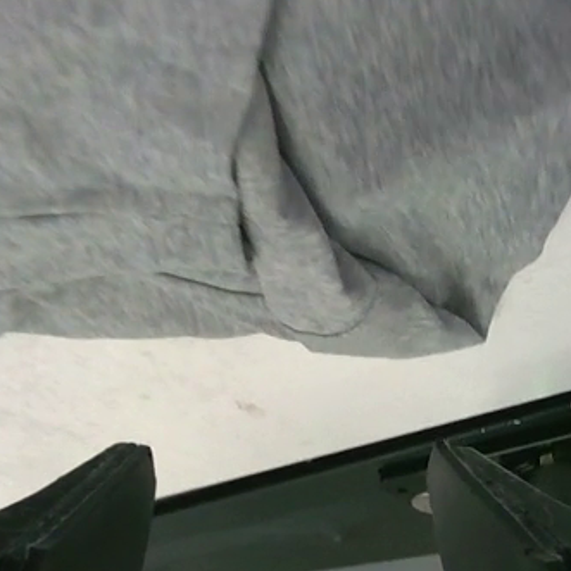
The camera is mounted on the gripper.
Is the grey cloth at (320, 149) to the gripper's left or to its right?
right
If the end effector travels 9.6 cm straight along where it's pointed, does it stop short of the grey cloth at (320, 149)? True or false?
false
